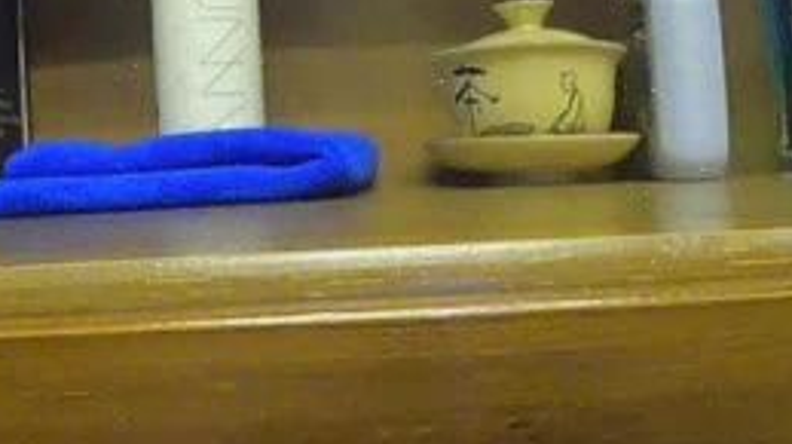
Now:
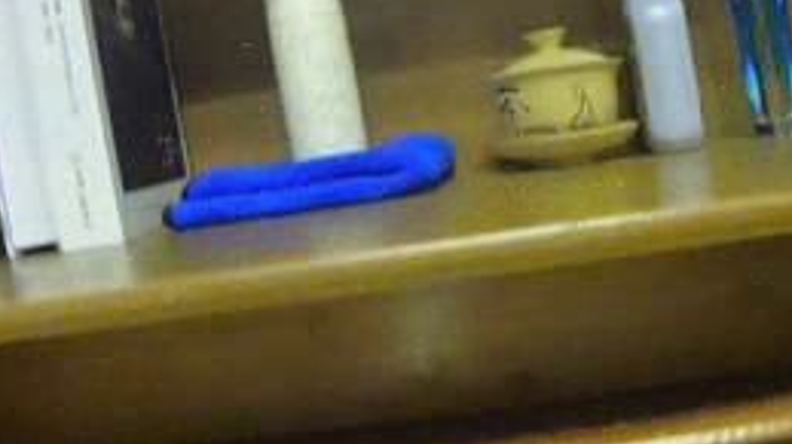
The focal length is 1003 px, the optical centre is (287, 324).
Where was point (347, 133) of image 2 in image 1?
[237, 108]
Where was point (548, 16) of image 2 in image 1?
out of view
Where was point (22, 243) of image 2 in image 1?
out of view
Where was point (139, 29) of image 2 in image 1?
out of view
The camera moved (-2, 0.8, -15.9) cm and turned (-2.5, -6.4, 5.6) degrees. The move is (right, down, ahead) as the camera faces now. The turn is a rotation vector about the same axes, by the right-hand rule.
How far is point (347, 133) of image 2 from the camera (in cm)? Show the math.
Match in image 1: (237, 108)
Lens distortion: too large to triangulate
Depth by eye ≈ 54.0 cm
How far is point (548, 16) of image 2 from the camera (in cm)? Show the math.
Match in image 1: out of view, so can't triangulate
Depth by eye ≈ 61.0 cm
